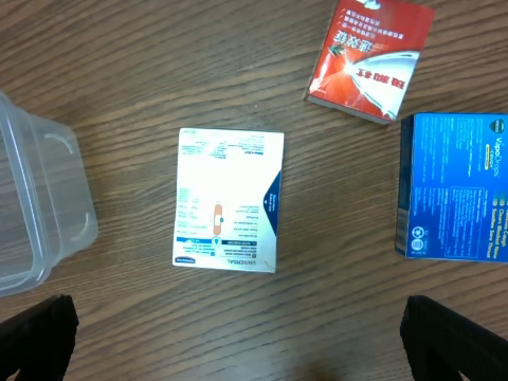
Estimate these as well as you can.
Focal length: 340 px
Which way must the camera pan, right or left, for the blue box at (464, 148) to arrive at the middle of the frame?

Right

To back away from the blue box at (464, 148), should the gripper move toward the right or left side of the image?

Left

